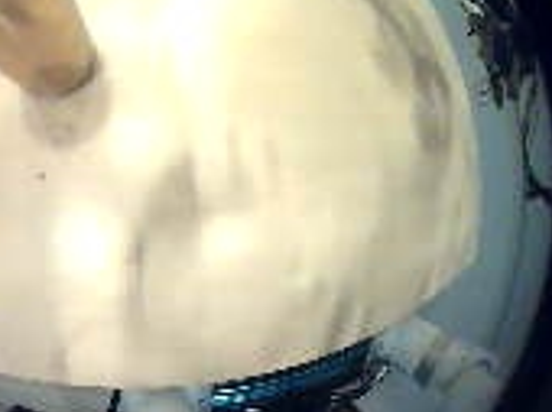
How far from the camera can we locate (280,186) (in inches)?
12.07

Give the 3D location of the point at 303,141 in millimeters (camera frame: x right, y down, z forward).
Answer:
(36, -75, 318)

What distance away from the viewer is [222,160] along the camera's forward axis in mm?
271

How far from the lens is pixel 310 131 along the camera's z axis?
32.3 cm

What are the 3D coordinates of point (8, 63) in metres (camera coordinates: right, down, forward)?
(-0.179, -0.115, 0.084)

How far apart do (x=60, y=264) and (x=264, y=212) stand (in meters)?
0.245

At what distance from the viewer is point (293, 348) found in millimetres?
344

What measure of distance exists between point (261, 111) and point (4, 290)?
1.282ft

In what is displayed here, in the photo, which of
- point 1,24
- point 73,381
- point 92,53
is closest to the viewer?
point 1,24

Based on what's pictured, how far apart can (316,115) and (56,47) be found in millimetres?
300

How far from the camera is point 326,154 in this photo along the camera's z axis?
33.5 centimetres

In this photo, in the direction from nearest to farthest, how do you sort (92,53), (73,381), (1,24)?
(1,24) → (92,53) → (73,381)

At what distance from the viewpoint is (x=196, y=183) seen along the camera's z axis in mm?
259

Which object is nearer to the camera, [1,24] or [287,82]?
[1,24]

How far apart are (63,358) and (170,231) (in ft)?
0.743

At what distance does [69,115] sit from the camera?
18.5cm

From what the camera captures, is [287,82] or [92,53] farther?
[287,82]

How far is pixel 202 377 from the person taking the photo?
0.291 m

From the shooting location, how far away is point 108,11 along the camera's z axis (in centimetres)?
19.6

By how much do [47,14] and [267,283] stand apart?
344mm

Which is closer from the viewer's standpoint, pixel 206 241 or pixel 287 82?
pixel 206 241

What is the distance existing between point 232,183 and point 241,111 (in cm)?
8.2

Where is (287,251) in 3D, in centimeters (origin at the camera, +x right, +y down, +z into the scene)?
(1.5, 5.3, 31.8)
